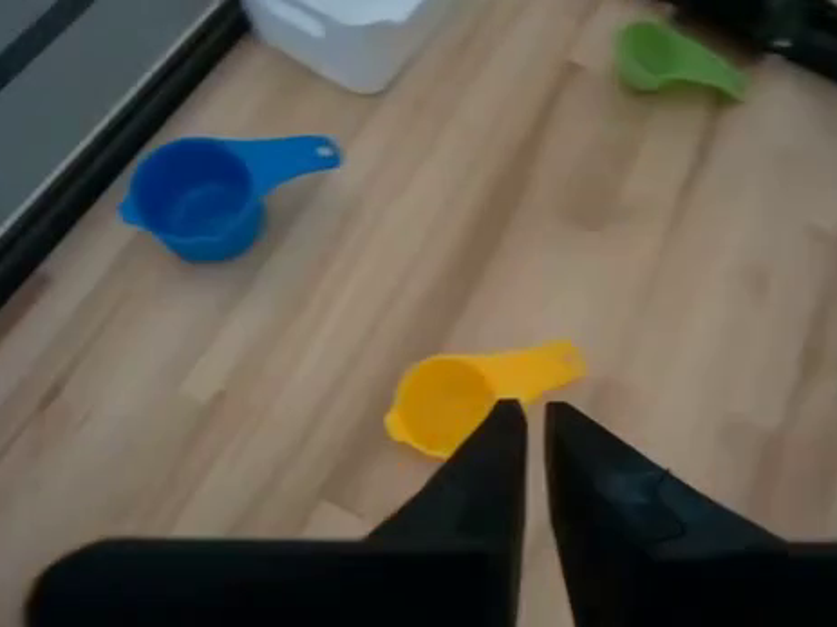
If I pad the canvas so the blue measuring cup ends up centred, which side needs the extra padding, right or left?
Left
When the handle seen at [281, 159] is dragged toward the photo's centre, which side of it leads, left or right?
Right
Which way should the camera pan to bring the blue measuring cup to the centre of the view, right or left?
Left
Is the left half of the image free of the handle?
No
